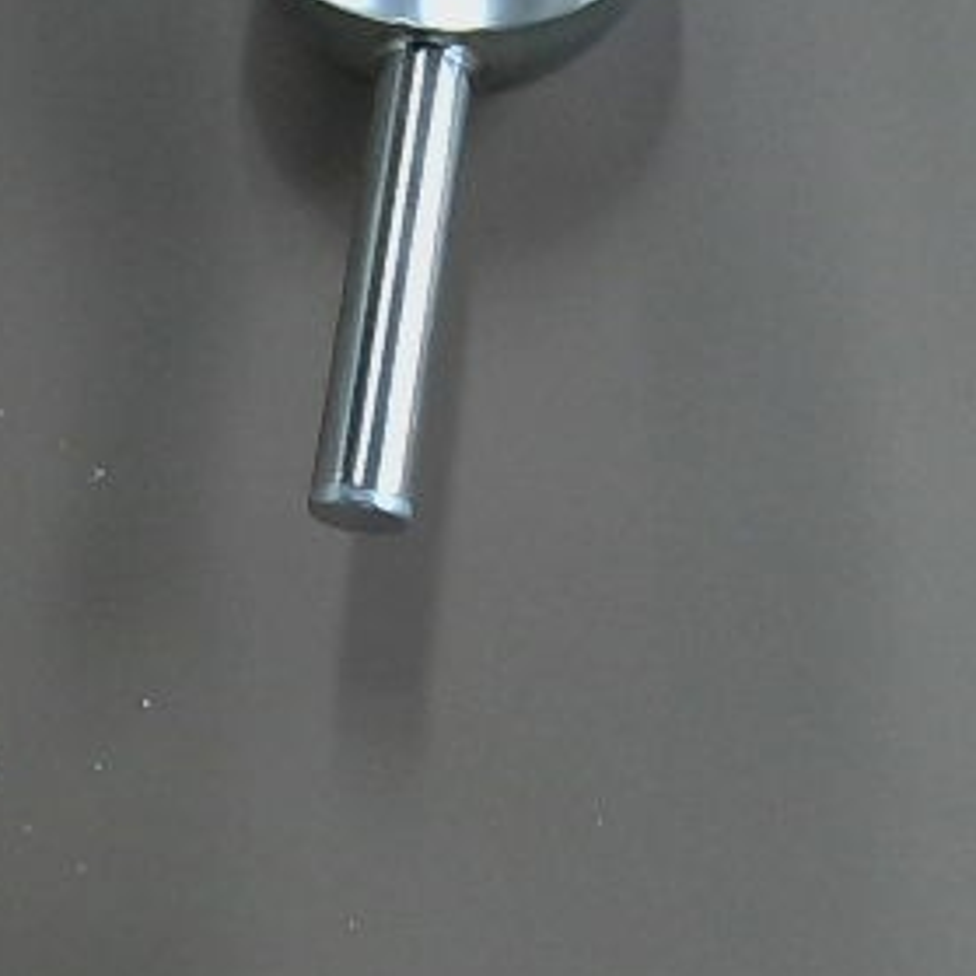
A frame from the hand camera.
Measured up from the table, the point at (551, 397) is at 0.0 inches.
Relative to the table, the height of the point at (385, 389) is 2.1 inches.
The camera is 13.2 inches above the table.
